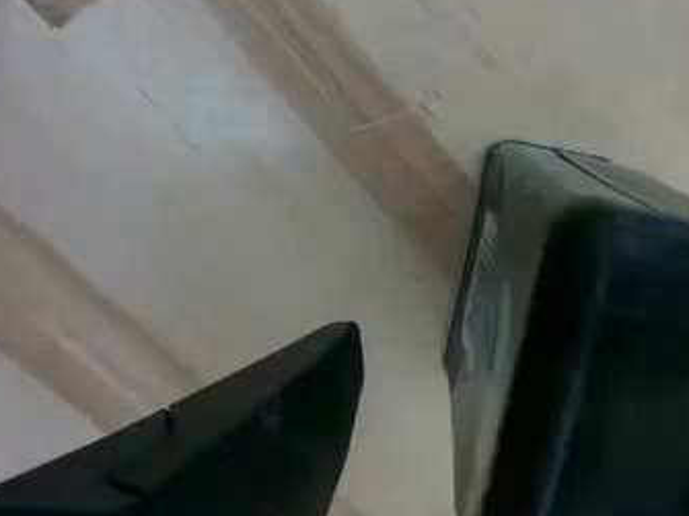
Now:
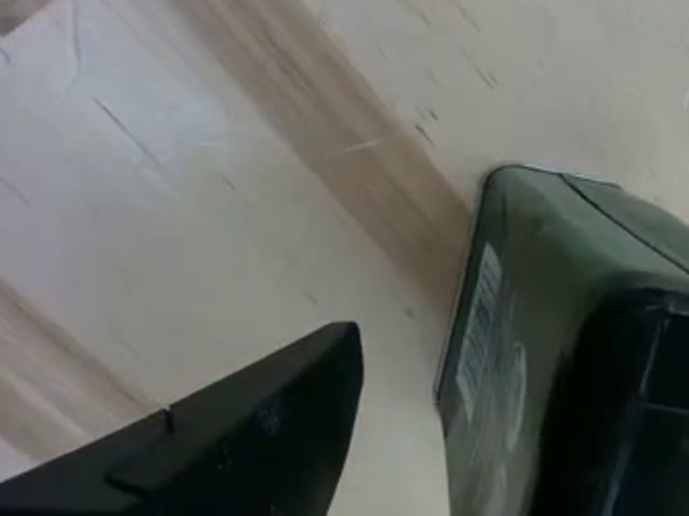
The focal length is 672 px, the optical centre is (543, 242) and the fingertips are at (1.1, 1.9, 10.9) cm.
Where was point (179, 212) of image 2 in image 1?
[214, 191]
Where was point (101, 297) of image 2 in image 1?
[145, 268]
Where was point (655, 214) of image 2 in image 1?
[639, 177]
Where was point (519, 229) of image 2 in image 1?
[510, 189]
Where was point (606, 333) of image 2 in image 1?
[566, 253]
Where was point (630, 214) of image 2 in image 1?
[613, 175]
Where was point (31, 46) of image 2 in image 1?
[82, 38]
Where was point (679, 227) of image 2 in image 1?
[659, 186]
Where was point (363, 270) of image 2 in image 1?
[375, 240]
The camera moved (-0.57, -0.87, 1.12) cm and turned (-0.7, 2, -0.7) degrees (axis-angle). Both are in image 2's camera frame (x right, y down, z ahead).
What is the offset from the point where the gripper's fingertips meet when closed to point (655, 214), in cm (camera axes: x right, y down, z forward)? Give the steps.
Same point in image 1: (639, 177)
Lens distortion: small
Corrected for the turn = (639, 177) rotated by (0.7, -2, 0.7) degrees = (616, 170)
Parallax in y = 170 - 214 = -44 px
Pixels from centre = 170 - 242 = -72 px
Depth = (focal length * move down - pixels from centre * move ahead) / parallax = (672 * (-0.87) - (-72) * 1.12) / (-44) = (-584.64 - (-80.64)) / (-44) = -504 / (-44) = 11.5 cm
Right of the camera = (x - centre x) * depth / focal length = (655 - 543) * 11.5 / 672 = 1.9 cm
Down from the camera = (y - centre y) * depth / focal length = (214 - 242) * 11.5 / 672 = -0.5 cm
From the fingertips = (right, down, depth) - fingertips = (1.9, -0.5, 11.5) - (1.1, 1.9, 10.9) = (0.8, -2.4, 0.6) cm
Between the fingers? no
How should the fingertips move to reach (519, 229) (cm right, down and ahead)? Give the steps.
Same point in image 1: (510, 189)
Lens distortion: small
Corrected for the turn = (510, 189) rotated by (0.7, -2, 0.7) degrees = (487, 180)
Parallax in y = 180 - 229 = -49 px
Pixels from centre = 180 - 242 = -62 px
Depth = (focal length * move down - pixels from centre * move ahead) / parallax = (672 * (-0.87) - (-62) * 1.12) / (-49) = (-584.64 - (-69.44)) / (-49) = -515.2 / (-49) = 10.5 cm
Right of the camera = (x - centre x) * depth / focal length = (519 - 543) * 10.5 / 672 = -0.4 cm
Down from the camera = (y - centre y) * depth / focal length = (229 - 242) * 10.5 / 672 = -0.2 cm
From the fingertips = (right, down, depth) - fingertips = (-0.4, -0.2, 10.5) - (1.1, 1.9, 10.9) = (-1.5, -2.1, -0.4) cm
Between the fingers? no
